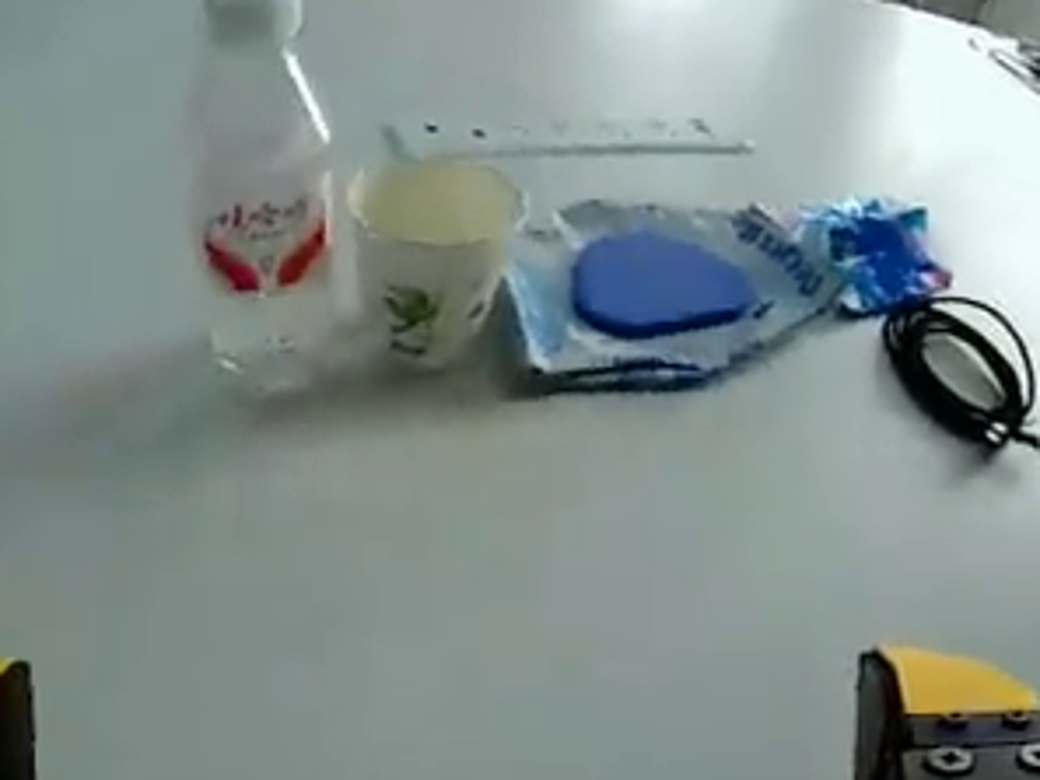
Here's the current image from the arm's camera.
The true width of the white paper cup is 6 cm.
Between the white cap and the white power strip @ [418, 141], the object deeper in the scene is the white power strip.
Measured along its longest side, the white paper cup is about 9 cm.
